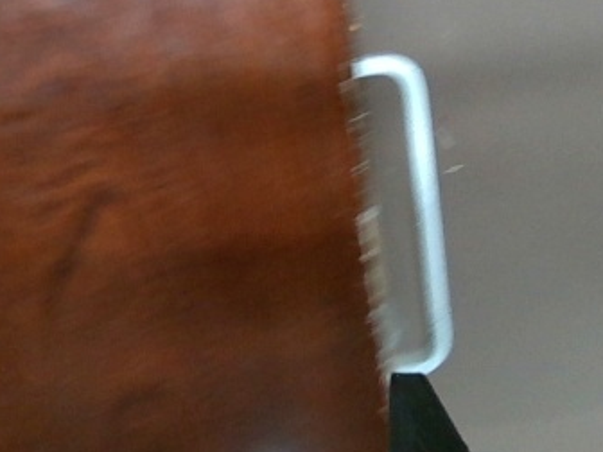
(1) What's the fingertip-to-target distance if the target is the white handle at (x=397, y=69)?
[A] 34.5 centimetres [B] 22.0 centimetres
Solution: [A] 34.5 centimetres
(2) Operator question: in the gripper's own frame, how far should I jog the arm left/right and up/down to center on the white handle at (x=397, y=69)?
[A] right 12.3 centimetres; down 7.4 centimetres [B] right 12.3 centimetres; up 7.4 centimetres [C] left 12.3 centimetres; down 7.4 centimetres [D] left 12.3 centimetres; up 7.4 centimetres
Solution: [B] right 12.3 centimetres; up 7.4 centimetres
